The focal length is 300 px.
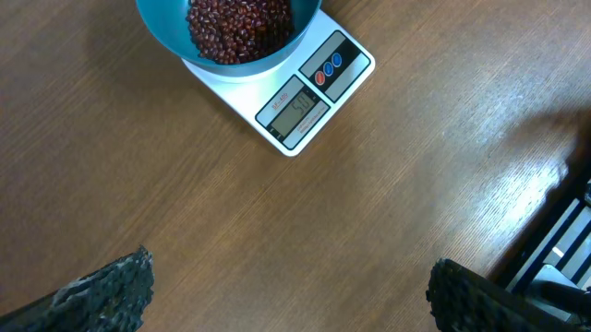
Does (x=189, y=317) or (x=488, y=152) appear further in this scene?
(x=488, y=152)

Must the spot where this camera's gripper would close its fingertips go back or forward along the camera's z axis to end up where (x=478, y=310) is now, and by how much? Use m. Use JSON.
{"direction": "back", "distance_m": 0.020}

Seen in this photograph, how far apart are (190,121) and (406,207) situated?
26.8 centimetres

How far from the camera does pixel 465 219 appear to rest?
34.0cm

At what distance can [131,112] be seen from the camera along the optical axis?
0.35 meters

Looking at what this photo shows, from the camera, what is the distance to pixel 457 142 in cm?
35.1

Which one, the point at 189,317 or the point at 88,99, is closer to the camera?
the point at 189,317

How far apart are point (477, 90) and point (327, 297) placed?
0.987 ft

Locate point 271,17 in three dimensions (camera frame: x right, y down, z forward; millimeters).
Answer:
(-26, -160, 319)

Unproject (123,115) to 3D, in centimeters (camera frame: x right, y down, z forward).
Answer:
(-20.3, -6.0, 35.0)

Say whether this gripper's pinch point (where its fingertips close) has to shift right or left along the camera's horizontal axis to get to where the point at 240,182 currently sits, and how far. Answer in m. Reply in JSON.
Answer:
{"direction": "left", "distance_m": 0.062}

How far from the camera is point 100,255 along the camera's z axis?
1.080 ft

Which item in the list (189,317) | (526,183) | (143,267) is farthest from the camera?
(526,183)

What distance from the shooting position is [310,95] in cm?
33.6

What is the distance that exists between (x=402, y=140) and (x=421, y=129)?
0.03 m

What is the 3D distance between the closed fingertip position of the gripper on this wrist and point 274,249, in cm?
24.6

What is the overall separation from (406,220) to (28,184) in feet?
1.42

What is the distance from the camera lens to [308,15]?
0.28 m

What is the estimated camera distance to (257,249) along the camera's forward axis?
33.2 centimetres

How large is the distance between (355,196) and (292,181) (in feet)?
0.24

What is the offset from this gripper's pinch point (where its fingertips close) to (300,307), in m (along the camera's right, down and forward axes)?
(0.006, 0.120, 0.230)

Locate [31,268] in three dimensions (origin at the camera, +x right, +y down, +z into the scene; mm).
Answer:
(-291, 113, 327)

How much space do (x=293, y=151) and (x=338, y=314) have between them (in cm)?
18.5

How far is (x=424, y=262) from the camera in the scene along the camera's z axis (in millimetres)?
333

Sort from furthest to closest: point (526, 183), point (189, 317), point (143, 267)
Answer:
1. point (526, 183)
2. point (189, 317)
3. point (143, 267)

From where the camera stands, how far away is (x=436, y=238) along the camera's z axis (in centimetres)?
33.7

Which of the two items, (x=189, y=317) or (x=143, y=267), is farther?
(x=189, y=317)
